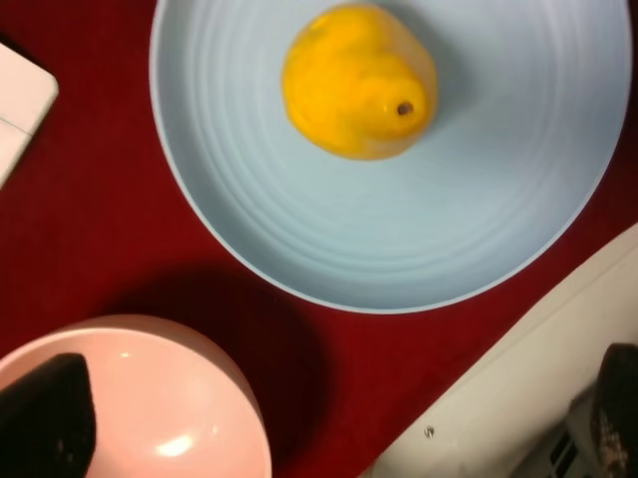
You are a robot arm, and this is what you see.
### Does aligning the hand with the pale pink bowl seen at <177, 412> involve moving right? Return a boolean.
False

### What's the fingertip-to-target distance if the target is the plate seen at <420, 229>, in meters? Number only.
0.213

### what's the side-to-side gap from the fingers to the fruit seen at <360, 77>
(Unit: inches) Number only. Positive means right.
0.5

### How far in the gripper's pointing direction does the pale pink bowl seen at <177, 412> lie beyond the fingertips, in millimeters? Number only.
186

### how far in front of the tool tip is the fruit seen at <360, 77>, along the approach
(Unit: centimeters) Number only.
14.8

